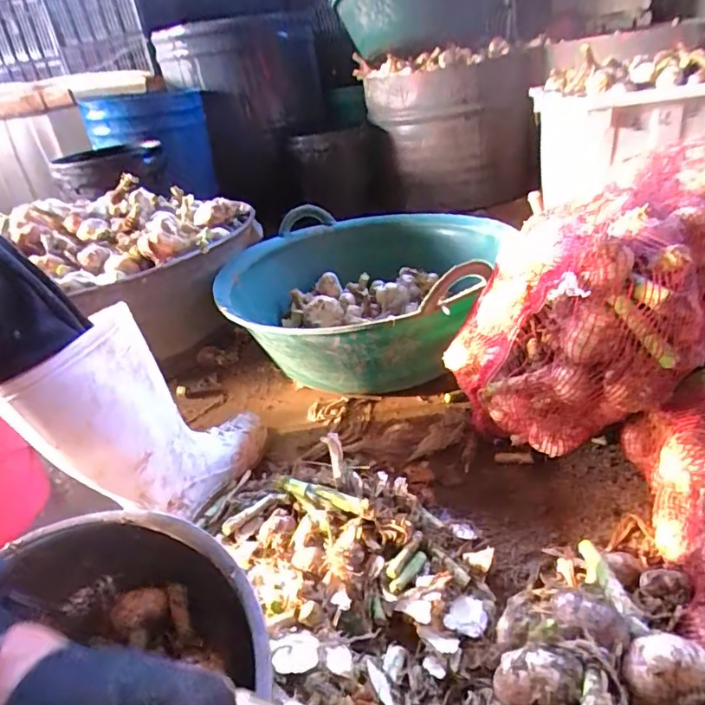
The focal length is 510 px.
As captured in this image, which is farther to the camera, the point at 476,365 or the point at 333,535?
the point at 476,365

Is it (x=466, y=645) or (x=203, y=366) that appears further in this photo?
(x=203, y=366)

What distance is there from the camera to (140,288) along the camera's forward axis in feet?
2.685

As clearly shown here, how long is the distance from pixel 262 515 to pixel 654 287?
0.467 m

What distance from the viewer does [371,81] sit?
5.103ft

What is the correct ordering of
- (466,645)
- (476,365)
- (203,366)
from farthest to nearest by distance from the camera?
(203,366) > (476,365) > (466,645)

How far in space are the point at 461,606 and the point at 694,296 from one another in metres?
0.361

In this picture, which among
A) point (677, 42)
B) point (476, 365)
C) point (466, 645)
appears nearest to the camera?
point (466, 645)

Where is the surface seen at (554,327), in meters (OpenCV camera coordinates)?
(0.206, -0.025, 0.522)

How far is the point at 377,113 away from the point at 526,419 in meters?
1.325

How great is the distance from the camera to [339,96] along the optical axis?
193.0 centimetres

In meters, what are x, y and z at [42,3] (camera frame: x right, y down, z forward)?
(-1.130, -1.272, 1.870)

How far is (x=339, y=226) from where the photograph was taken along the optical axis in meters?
1.120

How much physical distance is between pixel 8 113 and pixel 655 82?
5.606ft

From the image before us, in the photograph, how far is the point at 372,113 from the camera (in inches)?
64.33

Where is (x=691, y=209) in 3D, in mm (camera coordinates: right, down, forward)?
(330, -140, 499)

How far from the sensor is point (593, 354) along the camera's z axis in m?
0.494

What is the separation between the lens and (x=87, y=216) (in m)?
0.988

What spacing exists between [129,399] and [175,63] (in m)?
1.503

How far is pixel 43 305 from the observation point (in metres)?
0.461

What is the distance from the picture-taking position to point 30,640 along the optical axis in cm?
22.5

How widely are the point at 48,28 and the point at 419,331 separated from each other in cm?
207.4

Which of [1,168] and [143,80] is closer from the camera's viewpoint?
[1,168]
